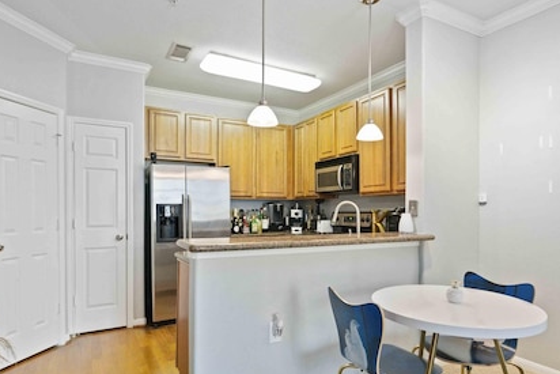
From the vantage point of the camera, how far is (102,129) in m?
3.75

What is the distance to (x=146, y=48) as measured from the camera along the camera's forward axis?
354cm

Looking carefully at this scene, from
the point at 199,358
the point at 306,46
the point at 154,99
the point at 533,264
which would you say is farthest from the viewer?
the point at 154,99

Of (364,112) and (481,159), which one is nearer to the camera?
(481,159)

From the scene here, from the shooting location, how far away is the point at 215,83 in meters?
4.38

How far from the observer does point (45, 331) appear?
313cm

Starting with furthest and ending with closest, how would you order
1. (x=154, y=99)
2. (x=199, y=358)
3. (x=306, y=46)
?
(x=154, y=99)
(x=306, y=46)
(x=199, y=358)

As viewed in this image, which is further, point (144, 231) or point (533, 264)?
point (144, 231)

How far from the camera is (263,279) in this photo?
2.06 meters

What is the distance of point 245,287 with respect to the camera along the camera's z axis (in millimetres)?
2002

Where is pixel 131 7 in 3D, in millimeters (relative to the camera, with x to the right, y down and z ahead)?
(-1117, -1336, 2875)

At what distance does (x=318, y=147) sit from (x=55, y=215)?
2.94 metres

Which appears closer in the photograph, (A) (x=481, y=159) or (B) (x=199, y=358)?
(B) (x=199, y=358)

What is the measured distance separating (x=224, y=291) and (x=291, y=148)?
346 cm

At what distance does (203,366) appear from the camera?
1.87 m

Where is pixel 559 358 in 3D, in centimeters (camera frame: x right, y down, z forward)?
(197, 121, 245)

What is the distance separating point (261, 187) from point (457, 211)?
2713 mm

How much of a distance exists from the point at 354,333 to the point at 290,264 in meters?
0.63

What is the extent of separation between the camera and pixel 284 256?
2.13 meters

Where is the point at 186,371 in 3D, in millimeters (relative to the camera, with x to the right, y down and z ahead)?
(-570, 1142, 2171)

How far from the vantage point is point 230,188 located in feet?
15.2

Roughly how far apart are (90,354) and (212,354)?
70.0 inches

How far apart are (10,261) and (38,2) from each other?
1.97 meters
